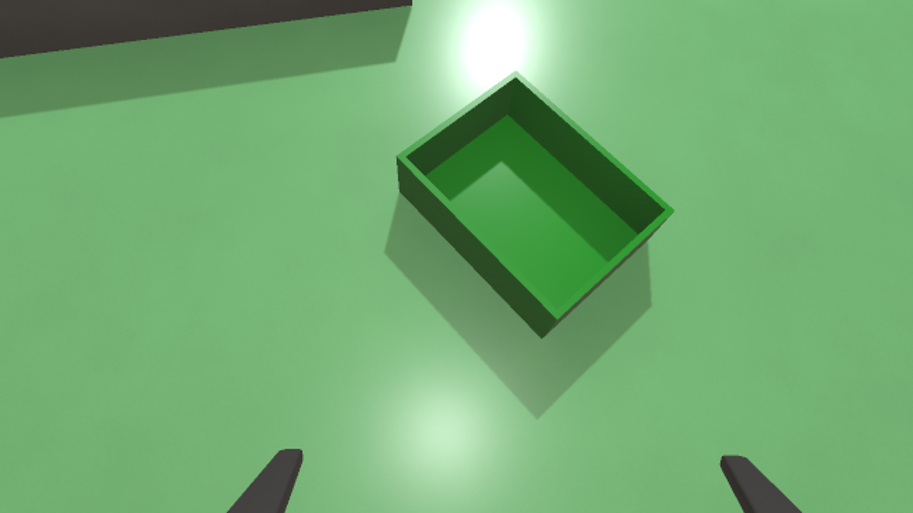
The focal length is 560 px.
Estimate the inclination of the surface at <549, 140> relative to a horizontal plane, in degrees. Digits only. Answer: 89
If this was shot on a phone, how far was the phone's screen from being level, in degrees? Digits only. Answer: 23
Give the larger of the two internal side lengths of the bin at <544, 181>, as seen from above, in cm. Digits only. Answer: 7
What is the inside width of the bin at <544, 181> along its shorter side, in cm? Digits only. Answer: 5
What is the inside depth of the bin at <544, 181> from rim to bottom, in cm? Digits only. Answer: 2
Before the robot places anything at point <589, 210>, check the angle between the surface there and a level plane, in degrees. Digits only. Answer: 0
